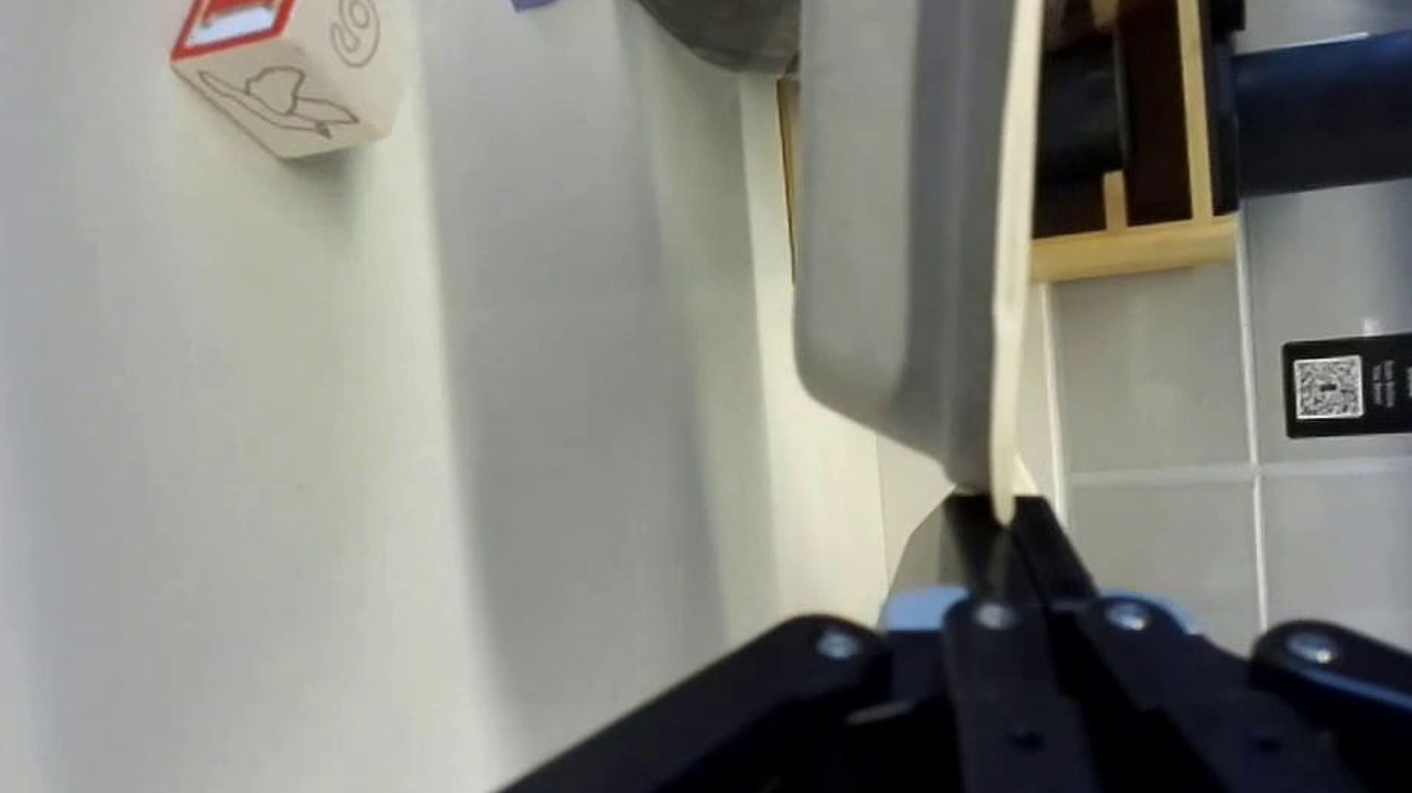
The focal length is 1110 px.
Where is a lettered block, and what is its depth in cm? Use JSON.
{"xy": [289, 47], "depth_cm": 20.6}
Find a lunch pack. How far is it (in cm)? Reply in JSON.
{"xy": [895, 207], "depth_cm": 16.1}
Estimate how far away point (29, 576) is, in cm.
17.9
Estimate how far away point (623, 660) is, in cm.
35.7
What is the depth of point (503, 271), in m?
0.308
